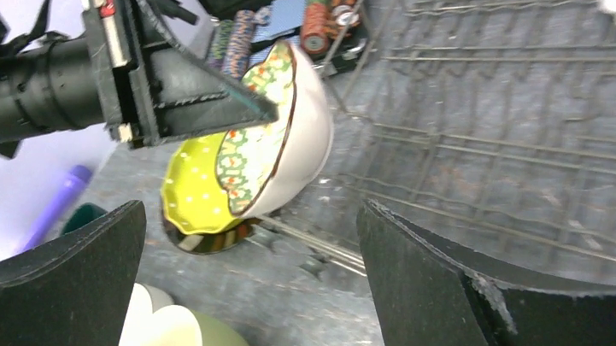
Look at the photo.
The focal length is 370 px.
Say someone nudges the light-green mug straight toward the middle of the picture. Would it slide left or right? Right.
Which way should the gripper move sideways to back away from the light-green mug, right or left, from the camera's view? Right.
